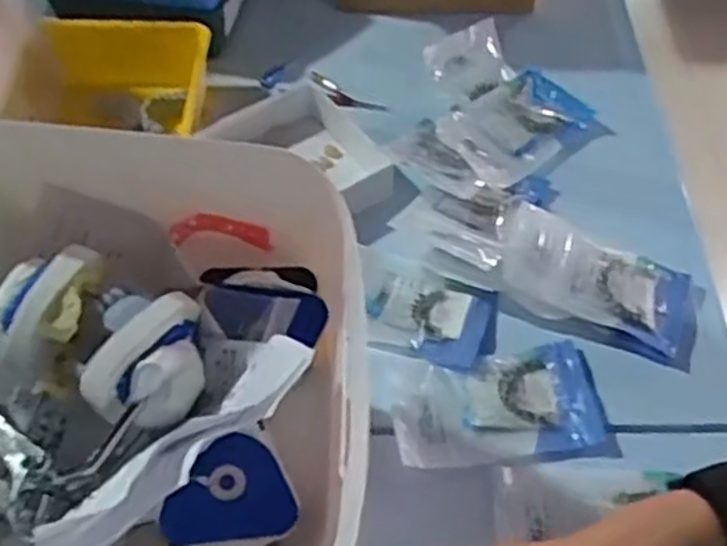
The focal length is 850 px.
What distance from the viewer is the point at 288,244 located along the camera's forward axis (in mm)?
455

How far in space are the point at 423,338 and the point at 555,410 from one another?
0.346ft

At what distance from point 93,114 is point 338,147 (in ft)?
0.718

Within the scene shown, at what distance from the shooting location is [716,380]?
1.967 ft

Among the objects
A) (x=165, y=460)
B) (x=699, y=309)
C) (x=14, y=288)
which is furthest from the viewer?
(x=699, y=309)

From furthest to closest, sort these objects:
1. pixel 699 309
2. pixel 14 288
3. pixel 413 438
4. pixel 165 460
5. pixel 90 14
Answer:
pixel 90 14, pixel 699 309, pixel 413 438, pixel 14 288, pixel 165 460

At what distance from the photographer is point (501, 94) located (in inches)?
29.12

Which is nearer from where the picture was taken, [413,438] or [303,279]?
[303,279]

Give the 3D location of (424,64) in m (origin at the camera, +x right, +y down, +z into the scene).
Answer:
(0.054, -0.183, 0.743)

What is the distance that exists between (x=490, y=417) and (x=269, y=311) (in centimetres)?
22.0

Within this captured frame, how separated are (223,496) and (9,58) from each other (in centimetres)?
45.5

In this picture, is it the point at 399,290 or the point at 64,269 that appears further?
the point at 399,290

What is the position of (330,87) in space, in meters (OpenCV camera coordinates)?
(-0.030, -0.168, 0.767)

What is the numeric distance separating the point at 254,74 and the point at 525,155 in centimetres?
26.9

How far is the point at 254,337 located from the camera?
425mm

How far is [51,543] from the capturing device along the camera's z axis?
0.318 meters

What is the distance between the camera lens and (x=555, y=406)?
0.582 m

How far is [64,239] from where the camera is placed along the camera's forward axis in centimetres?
43.1

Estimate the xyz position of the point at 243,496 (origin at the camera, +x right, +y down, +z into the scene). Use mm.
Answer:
(-57, 107, 403)

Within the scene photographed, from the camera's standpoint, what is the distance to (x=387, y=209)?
2.321ft

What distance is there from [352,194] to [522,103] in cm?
17.2

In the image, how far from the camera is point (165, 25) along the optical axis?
73.0 cm

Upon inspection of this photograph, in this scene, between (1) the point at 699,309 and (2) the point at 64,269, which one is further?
(1) the point at 699,309
